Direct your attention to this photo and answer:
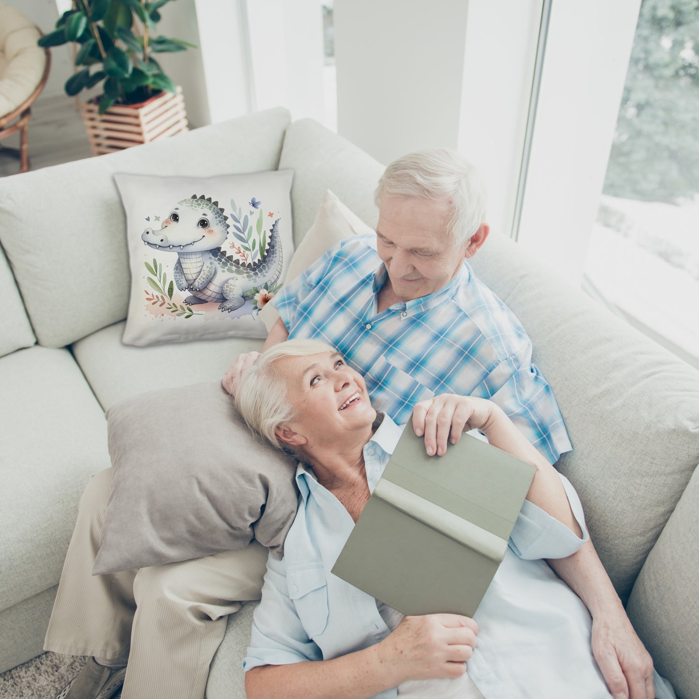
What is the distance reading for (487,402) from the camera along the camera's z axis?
105 centimetres

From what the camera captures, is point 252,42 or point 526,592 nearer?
point 526,592

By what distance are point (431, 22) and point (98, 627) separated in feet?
6.09

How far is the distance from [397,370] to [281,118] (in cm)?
124

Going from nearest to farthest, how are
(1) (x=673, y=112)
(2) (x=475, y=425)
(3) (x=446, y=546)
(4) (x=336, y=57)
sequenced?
(3) (x=446, y=546) < (2) (x=475, y=425) < (1) (x=673, y=112) < (4) (x=336, y=57)

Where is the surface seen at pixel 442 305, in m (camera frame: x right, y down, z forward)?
(0.20, -0.10, 1.23)

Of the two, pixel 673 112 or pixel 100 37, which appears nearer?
pixel 673 112

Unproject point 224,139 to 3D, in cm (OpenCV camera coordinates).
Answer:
(-42, -71, 190)

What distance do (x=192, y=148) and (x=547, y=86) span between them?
1.13m

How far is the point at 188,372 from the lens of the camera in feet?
5.49

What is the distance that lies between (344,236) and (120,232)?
0.73m

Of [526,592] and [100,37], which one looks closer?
[526,592]

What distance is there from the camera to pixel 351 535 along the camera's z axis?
89 centimetres

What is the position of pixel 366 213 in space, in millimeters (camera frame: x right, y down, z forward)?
(51, -396, 1632)

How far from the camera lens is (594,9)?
1.65 meters

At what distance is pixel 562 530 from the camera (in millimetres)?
939

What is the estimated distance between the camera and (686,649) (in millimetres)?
875

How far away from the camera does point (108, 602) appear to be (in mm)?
1200

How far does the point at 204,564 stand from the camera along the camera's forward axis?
1104mm

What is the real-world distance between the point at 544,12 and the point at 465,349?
1.12 m

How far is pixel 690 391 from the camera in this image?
0.98 m

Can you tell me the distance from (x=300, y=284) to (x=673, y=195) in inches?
45.2

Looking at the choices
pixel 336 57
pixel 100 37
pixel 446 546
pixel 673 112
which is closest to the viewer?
pixel 446 546
